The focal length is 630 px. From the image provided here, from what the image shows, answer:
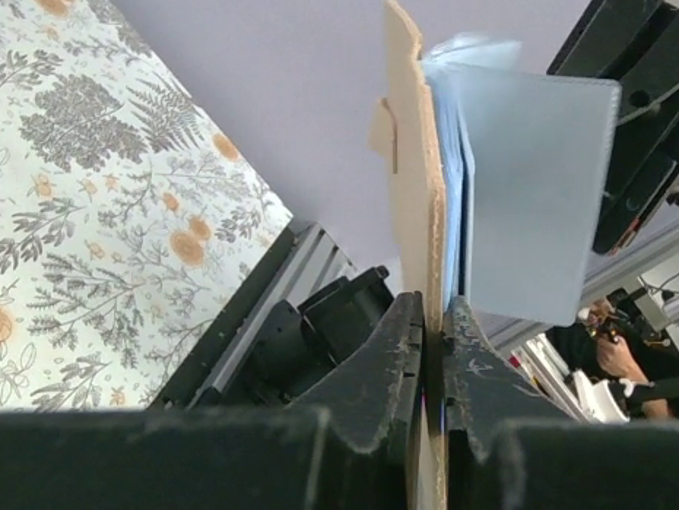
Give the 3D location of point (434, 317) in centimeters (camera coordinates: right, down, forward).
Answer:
(1.9, 1.3, 12.5)

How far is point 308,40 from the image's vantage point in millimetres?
795

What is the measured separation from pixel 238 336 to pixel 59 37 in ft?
1.152

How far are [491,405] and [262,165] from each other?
815 mm

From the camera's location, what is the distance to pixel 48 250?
50.8 centimetres

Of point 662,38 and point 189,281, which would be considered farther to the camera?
point 189,281

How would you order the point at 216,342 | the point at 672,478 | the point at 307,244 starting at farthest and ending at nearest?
the point at 307,244 > the point at 216,342 > the point at 672,478

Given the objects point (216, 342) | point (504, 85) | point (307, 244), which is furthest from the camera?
point (307, 244)

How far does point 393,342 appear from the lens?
0.107 metres

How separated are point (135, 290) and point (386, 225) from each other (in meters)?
0.406

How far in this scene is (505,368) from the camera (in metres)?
0.094

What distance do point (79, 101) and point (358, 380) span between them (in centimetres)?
62.2

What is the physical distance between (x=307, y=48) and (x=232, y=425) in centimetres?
81.1

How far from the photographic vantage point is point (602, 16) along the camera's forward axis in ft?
0.785

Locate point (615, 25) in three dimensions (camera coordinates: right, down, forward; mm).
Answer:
(111, -93, 236)

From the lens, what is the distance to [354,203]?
87.3 centimetres

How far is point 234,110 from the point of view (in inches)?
33.45

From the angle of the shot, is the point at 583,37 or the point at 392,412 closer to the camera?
the point at 392,412

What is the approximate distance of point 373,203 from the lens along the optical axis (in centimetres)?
86.8

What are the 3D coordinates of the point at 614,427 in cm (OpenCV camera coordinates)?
(1.5, 0.9, 3.2)

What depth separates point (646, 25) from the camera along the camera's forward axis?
9.12 inches

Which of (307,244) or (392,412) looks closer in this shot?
(392,412)

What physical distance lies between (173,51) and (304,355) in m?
0.472
